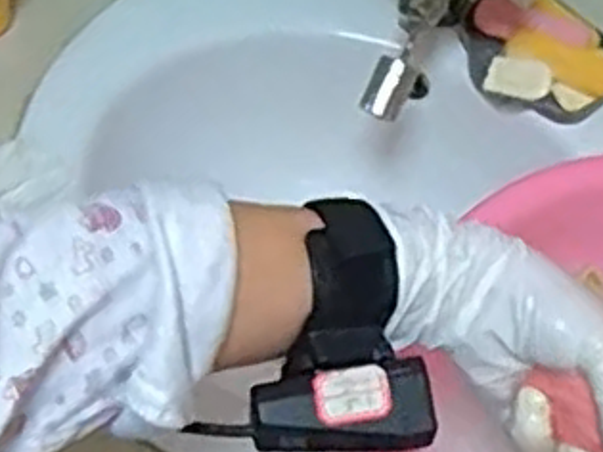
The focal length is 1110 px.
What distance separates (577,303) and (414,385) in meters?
0.072

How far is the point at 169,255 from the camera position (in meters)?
0.397

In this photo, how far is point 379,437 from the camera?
438 millimetres

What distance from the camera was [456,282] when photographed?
1.477ft

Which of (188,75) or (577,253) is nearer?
(577,253)

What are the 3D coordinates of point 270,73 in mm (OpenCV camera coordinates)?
(-24, -116, 842)

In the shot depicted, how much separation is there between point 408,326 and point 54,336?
0.149 meters

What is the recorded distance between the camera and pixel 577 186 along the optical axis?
0.674 metres

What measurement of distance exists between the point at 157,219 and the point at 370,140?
1.585 feet

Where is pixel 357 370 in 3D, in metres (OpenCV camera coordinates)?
(0.021, 0.055, 0.435)

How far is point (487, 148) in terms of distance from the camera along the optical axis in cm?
83.3

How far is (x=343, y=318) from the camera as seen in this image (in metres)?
0.435

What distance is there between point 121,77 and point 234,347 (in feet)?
1.417

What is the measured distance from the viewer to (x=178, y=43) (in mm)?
825

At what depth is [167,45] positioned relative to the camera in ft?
2.704

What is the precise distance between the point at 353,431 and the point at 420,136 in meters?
0.453

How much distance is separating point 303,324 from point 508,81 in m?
0.429

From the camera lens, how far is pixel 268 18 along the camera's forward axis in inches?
33.06

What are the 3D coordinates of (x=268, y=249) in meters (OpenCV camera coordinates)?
(-0.012, 0.009, 0.424)
